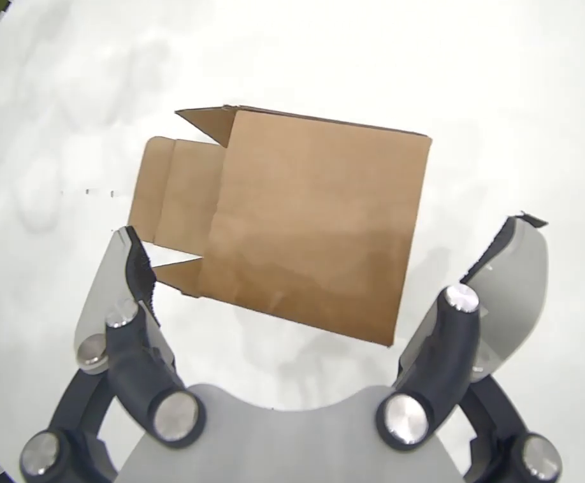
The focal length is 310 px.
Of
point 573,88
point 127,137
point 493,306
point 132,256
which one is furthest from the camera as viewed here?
point 127,137

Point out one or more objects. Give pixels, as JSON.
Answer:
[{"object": "carton", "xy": [315, 228]}]

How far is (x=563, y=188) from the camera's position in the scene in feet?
0.572

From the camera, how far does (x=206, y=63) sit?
0.706 feet

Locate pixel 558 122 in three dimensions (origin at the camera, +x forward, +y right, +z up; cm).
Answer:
(17.4, 17.4, 7.6)

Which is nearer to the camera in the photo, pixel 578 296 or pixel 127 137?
pixel 578 296

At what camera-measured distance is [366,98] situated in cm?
19.6

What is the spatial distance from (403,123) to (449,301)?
0.151 m

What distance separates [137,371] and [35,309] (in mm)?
246

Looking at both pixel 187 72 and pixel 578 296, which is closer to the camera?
pixel 578 296

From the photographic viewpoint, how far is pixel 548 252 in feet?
0.582

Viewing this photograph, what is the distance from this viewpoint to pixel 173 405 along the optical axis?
6.3 cm

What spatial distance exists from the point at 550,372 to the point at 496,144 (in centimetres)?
14.7

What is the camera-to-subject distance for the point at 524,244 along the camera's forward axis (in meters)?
0.081

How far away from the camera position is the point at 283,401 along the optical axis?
0.210 meters

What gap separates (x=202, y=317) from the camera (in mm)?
220

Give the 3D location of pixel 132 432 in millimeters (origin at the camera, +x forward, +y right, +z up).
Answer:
(231, -117, -138)

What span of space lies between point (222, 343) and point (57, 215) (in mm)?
168
